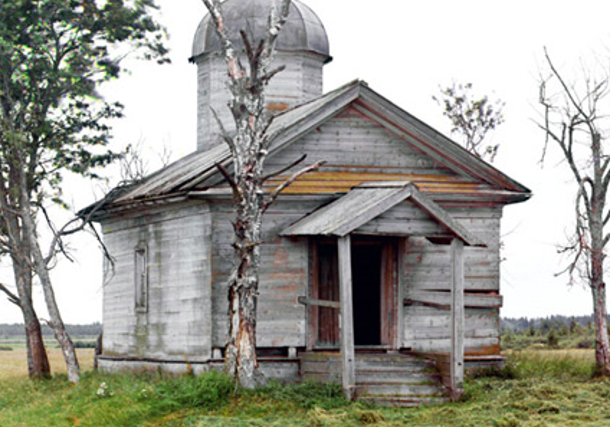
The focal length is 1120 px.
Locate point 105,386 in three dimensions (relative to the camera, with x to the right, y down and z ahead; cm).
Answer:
(-383, 331, 2153)

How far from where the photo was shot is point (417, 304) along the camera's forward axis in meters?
22.7

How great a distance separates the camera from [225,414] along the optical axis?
1863 centimetres

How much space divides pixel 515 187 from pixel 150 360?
858 cm

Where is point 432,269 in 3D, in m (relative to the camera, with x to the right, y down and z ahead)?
(2.60, 1.15, 22.87)

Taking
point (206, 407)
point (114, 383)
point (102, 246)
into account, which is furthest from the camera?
point (102, 246)

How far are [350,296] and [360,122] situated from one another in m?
5.07

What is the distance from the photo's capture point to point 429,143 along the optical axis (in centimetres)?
2338

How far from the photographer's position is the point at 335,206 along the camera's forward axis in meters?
21.4

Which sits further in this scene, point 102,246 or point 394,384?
point 102,246

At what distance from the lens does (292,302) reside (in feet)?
71.8

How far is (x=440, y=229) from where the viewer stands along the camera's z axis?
2005 centimetres

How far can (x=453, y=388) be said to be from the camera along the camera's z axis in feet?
65.5

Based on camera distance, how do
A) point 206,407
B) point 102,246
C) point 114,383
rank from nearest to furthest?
point 206,407
point 114,383
point 102,246

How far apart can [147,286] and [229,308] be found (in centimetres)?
454

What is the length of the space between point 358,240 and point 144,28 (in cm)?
974

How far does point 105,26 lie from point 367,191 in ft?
33.3

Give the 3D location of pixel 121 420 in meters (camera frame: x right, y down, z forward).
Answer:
(-2.99, 3.37, 18.26)

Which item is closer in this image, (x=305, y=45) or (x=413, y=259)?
(x=413, y=259)

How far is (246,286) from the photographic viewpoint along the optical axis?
786 inches

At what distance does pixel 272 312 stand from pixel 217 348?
1.26m

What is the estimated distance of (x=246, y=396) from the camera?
1941 centimetres

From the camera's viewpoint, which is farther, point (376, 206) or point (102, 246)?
point (102, 246)
